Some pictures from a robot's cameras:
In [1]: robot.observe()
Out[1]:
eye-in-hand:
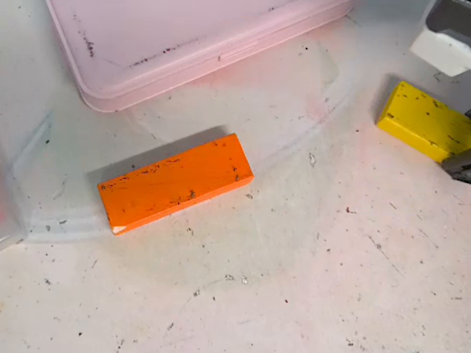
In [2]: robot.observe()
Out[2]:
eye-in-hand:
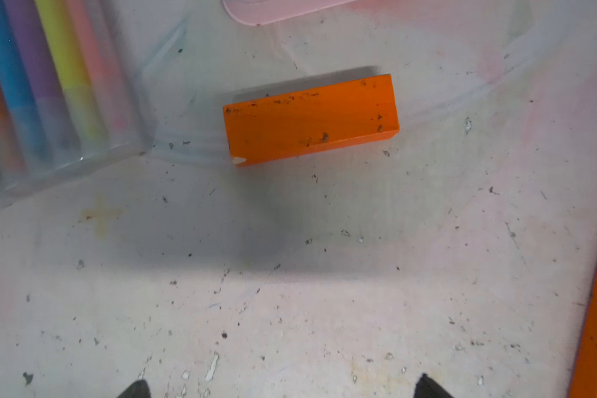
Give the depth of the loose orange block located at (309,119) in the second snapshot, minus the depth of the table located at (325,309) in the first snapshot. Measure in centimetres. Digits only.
-13.2

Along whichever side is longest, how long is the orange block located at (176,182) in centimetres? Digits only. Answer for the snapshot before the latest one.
8.9

